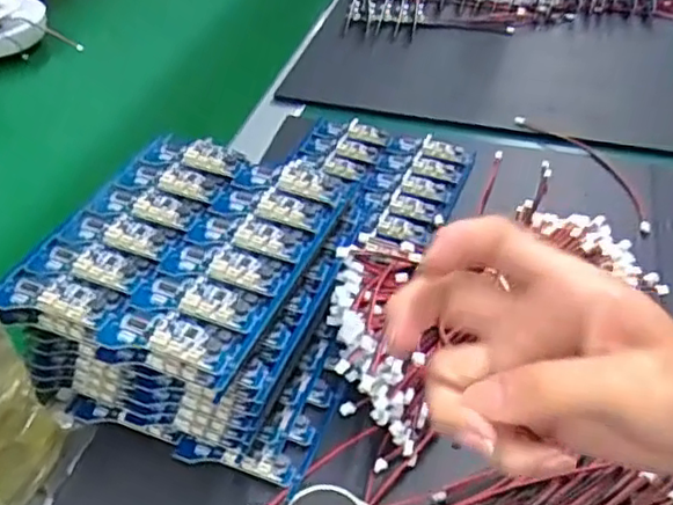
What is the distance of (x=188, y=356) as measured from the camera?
0.330 m

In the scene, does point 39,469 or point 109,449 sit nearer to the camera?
point 39,469

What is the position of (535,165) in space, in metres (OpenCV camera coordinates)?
(0.162, -0.072, 0.594)

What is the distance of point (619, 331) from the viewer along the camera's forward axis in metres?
0.265

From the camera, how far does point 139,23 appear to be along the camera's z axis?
146.6 centimetres

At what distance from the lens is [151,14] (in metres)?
1.449

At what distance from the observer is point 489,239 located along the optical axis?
0.278m

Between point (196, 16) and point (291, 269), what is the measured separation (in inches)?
48.76

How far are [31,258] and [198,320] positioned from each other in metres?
0.105

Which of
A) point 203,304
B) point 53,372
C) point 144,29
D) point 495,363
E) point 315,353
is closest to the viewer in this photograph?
point 495,363

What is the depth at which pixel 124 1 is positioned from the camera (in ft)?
4.626

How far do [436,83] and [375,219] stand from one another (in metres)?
0.288

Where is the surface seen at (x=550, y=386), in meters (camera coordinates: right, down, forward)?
(0.074, 0.046, 0.259)

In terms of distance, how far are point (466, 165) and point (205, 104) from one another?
1249 mm

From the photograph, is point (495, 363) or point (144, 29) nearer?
point (495, 363)

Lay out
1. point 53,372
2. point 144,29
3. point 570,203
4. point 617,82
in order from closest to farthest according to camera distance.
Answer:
1. point 53,372
2. point 570,203
3. point 617,82
4. point 144,29

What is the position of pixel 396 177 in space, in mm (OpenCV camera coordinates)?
(47, -59, 573)

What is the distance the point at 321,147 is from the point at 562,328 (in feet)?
1.194

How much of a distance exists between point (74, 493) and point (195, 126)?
146.0 cm

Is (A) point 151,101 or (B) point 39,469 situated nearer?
(B) point 39,469

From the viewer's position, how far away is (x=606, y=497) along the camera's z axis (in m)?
0.362

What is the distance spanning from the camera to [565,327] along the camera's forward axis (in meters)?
0.271

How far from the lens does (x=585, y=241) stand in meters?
0.453
